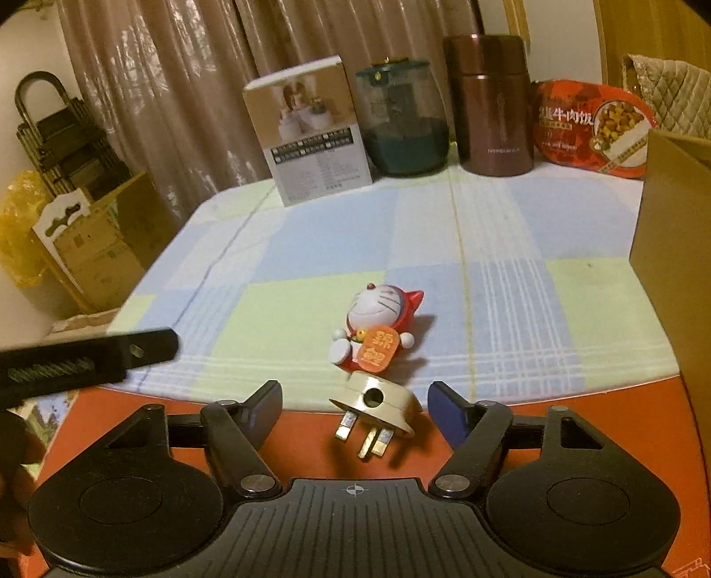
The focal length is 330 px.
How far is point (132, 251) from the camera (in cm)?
86.2
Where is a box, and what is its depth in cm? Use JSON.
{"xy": [302, 111], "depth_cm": 36.2}
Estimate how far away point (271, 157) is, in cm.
40.4
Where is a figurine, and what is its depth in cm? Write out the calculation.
Location: (383, 307)
Edges: (346, 323), (414, 336)
Span in the image = sqrt((414 - 346)^2 + (336 - 323)^2) = 69 px
Actual span ≈ 4.5 cm
Depth = focal length * actual span / span in the image = 330 * 4.5 / 69 = 21.5 cm
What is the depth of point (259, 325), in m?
0.29
